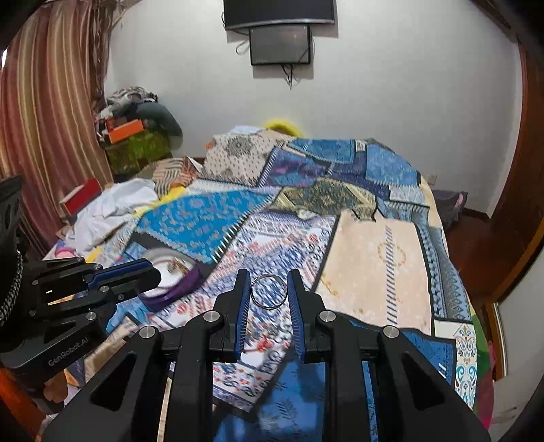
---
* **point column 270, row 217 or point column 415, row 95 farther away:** Point column 415, row 95
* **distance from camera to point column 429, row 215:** 44.8 centimeters
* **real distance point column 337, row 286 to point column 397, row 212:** 36.6 centimeters
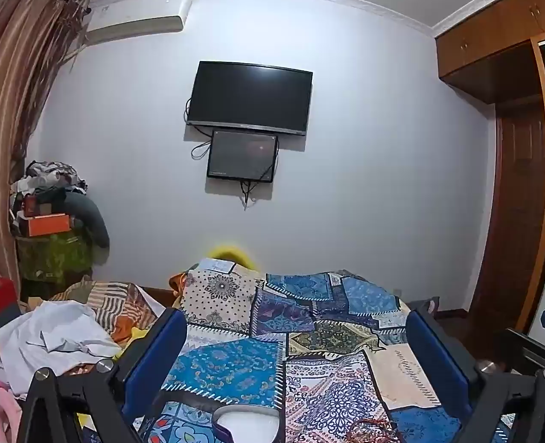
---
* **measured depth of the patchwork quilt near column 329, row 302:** 87.8 centimeters
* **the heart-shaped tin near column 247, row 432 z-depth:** 26.9 centimeters
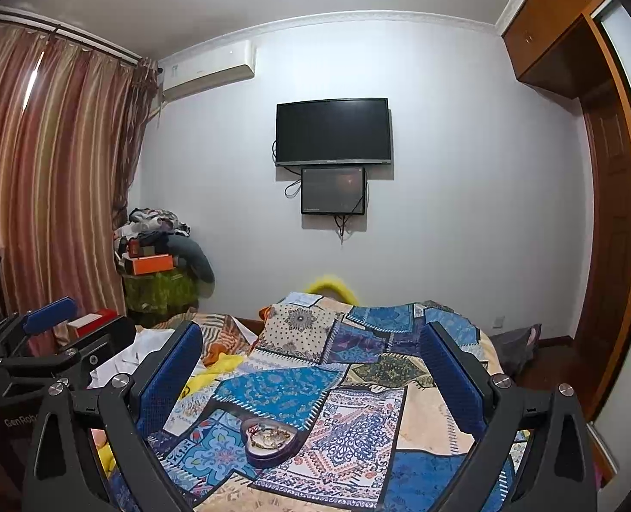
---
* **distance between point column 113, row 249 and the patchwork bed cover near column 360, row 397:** 194.4 centimeters
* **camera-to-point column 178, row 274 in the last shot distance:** 168.5 centimeters
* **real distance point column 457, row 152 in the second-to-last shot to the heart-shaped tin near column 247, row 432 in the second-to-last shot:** 226.7 centimeters
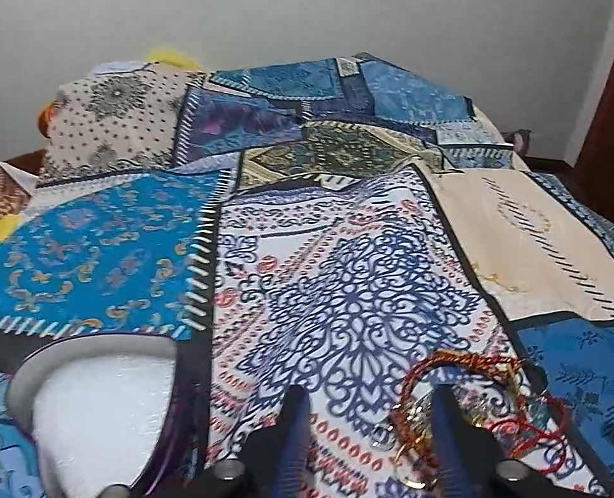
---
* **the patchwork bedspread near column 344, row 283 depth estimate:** 20.2 centimeters
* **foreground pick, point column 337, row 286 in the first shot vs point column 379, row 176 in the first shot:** Point column 337, row 286 in the first shot
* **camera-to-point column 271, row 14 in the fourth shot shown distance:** 123.4 centimeters
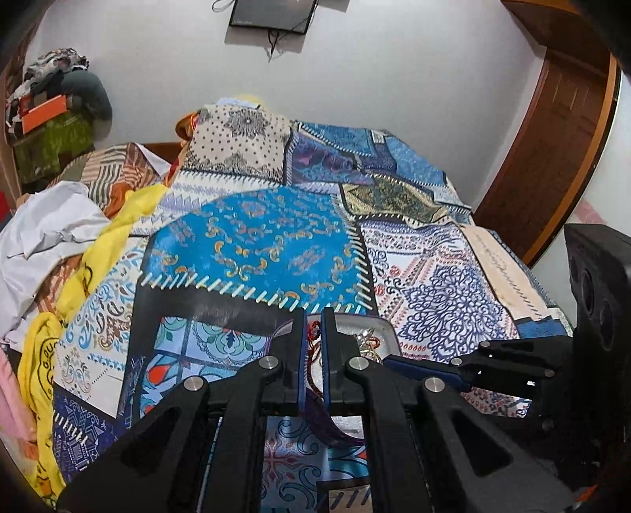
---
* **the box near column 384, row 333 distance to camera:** 17.7 centimeters
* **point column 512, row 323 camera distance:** 19.6 centimeters
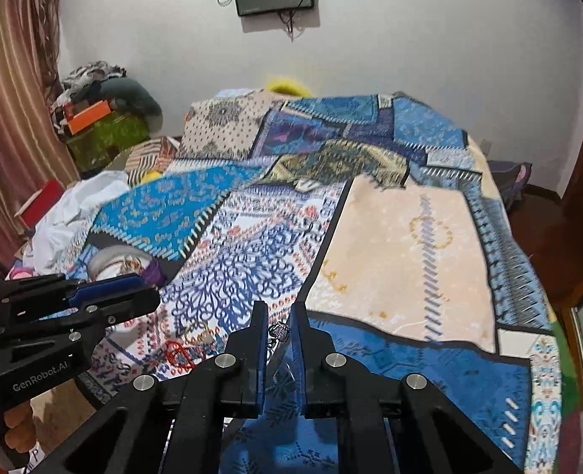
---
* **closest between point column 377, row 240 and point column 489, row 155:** Point column 377, row 240
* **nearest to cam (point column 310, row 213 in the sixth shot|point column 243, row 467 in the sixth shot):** Point column 243, row 467 in the sixth shot
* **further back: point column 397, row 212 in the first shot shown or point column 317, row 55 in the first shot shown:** Point column 317, row 55 in the first shot shown
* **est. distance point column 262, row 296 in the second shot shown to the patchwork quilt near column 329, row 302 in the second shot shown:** 24.5 centimeters
